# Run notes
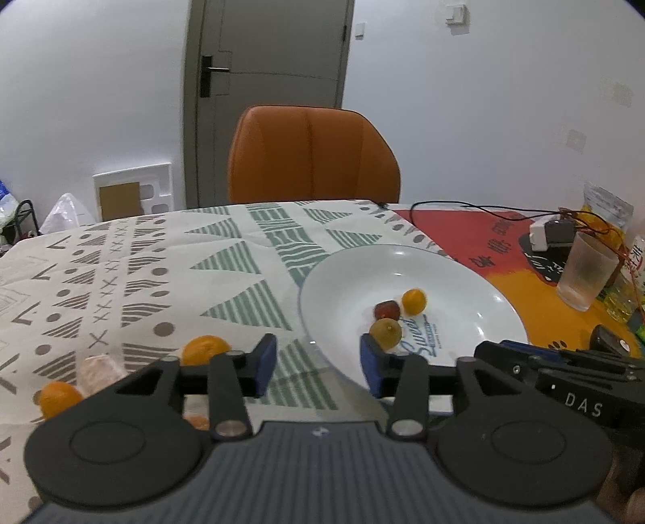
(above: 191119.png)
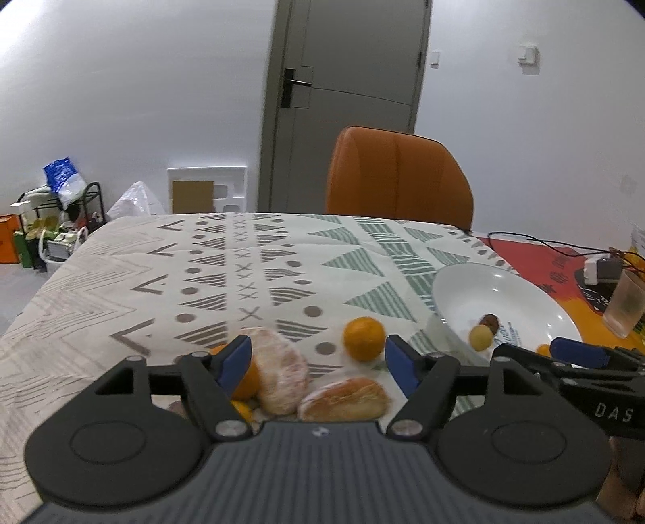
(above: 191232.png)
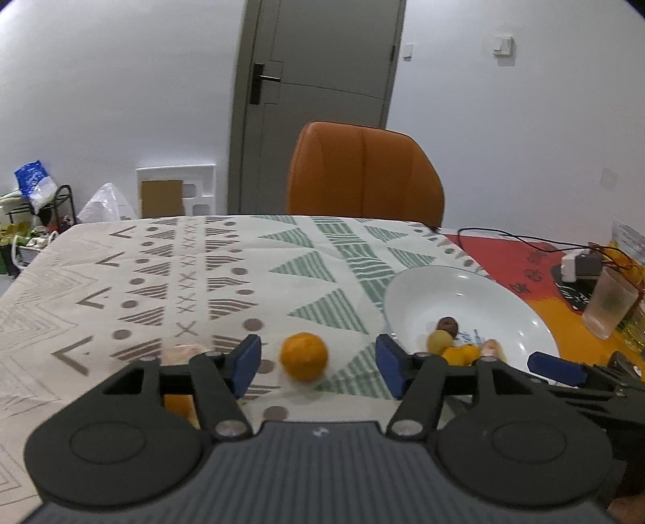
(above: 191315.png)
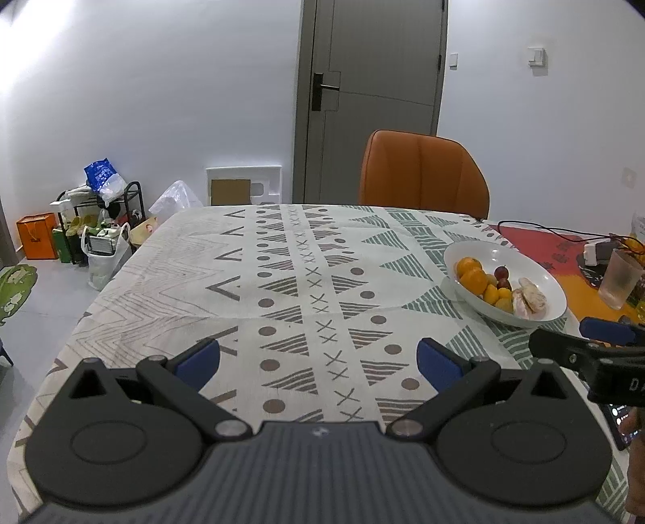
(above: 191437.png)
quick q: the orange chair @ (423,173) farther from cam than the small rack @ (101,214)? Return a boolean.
false

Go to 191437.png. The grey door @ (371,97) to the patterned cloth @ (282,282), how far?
roughly 161.0 centimetres

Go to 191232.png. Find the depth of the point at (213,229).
44.2 centimetres or so.

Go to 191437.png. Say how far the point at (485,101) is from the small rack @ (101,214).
Somewhere around 231.4 centimetres.

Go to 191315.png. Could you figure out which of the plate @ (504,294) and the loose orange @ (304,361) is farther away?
The plate is further.

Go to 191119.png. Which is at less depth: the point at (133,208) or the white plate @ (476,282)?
That's the white plate @ (476,282).

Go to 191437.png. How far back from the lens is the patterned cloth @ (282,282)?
Roughly 37.7 centimetres.

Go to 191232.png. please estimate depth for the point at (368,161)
Approximately 74.3 centimetres.

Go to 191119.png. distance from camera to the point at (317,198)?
I'd estimate 79.4 centimetres.

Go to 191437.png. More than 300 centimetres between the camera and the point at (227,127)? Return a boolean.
false

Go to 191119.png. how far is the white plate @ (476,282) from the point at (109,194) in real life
Somewhere around 167.4 centimetres.

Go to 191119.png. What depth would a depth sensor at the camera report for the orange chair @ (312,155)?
Close to 75.3 centimetres.

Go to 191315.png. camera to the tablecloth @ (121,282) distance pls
29.3 centimetres or so.

